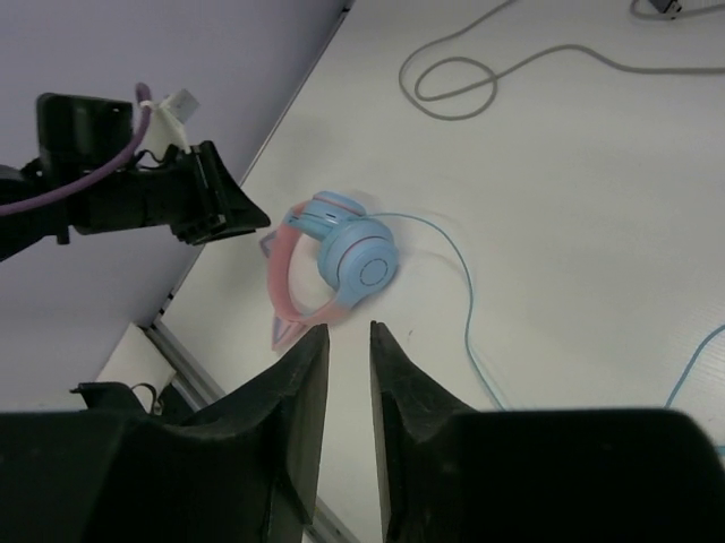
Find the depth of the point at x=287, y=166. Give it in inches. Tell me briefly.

The range from the camera to the point at x=287, y=166 is 27.3 inches.

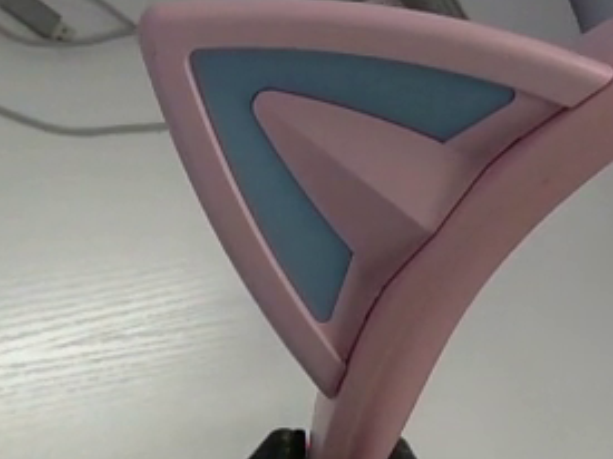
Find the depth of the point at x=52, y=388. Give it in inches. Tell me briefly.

The range from the camera to the point at x=52, y=388 is 19.9 inches.

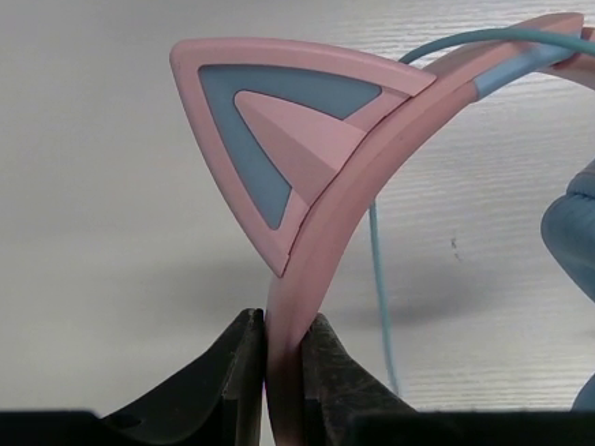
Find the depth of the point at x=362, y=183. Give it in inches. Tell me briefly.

The range from the camera to the point at x=362, y=183 is 4.5 inches.

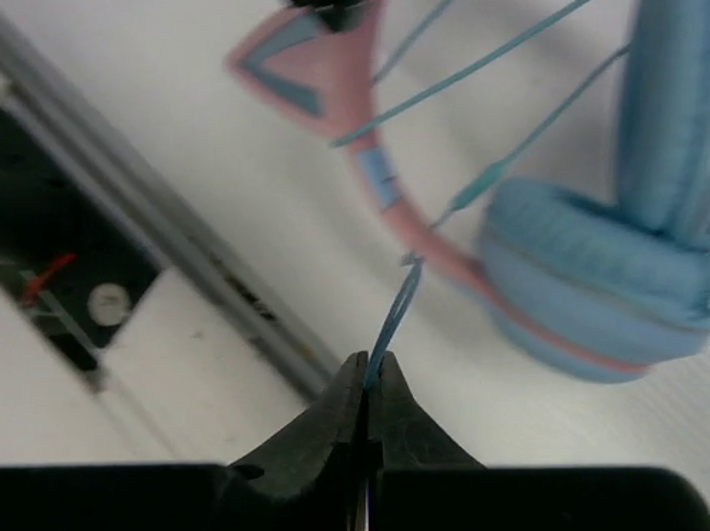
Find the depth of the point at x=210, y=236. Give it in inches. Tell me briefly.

The range from the camera to the point at x=210, y=236 is 14.7 inches.

